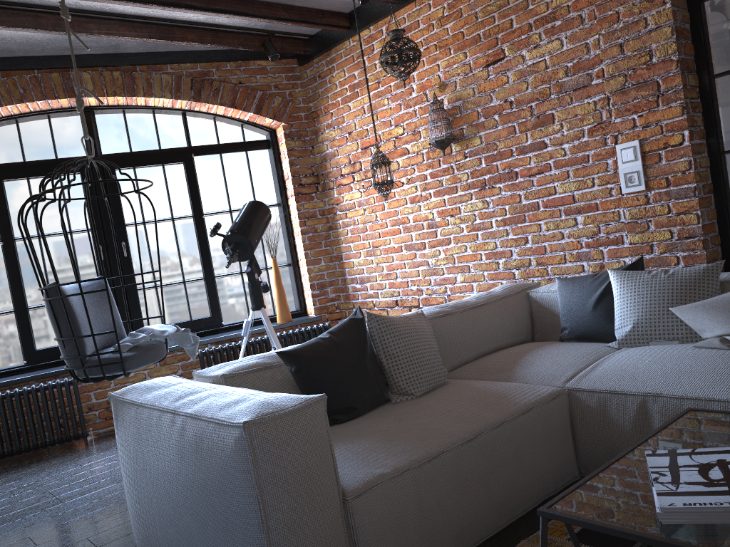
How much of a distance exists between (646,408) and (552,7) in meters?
2.30

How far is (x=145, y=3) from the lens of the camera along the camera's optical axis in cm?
364

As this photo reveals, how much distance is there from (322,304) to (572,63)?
2744mm

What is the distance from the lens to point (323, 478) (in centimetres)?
166

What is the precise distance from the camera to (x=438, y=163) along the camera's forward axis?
4258mm

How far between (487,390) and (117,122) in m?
42.2

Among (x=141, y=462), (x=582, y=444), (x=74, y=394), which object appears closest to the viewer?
(x=141, y=462)

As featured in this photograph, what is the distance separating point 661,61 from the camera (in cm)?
307

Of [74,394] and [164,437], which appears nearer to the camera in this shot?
[164,437]

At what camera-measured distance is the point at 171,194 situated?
41.0m

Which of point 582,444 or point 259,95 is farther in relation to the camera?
point 259,95

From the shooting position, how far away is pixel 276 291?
5155 millimetres

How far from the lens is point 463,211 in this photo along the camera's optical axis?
4.17 m

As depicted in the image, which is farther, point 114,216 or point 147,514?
point 114,216

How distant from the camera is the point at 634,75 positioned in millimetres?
3183

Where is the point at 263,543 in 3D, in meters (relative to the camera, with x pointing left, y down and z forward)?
(0.25, 0.66, 1.58)

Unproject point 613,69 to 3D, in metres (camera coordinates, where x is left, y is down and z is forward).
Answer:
(-1.28, -1.07, 3.26)

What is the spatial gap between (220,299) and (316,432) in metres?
41.3

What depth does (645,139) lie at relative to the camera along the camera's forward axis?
10.5 ft

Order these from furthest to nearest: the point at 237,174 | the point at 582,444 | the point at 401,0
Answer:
1. the point at 237,174
2. the point at 401,0
3. the point at 582,444

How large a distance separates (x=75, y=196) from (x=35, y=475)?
39.3m

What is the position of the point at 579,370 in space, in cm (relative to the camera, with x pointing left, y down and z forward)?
(-87, 38, 257)

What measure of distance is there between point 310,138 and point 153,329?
2436mm
